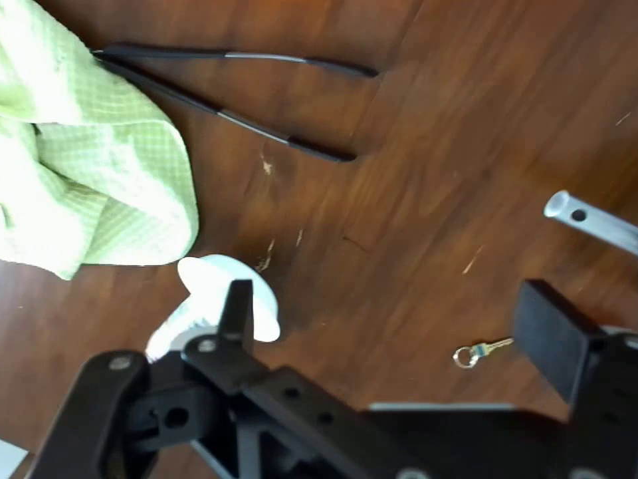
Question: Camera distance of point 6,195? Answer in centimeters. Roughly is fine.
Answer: Close to 55 centimeters.

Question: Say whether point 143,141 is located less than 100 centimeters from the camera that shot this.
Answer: Yes.

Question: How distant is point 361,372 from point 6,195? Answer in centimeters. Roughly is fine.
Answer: It comes to 48 centimeters.

